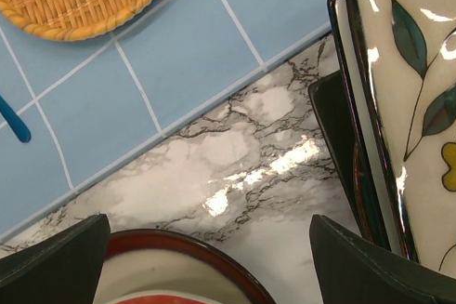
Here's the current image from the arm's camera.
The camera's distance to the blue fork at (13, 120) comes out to 29.2 cm.
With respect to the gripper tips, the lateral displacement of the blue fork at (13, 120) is 16.3 cm to the left.
